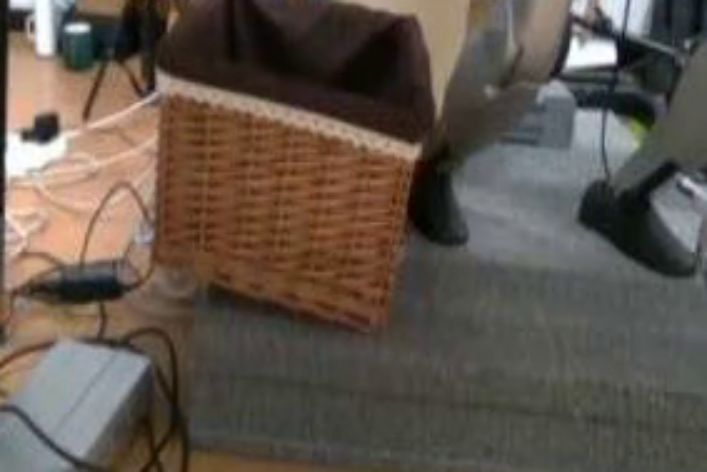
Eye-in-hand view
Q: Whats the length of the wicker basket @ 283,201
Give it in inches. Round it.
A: Along its longest axis, the wicker basket @ 283,201 measures 11 in.
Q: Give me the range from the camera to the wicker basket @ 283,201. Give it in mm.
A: The range from the camera to the wicker basket @ 283,201 is 940 mm.
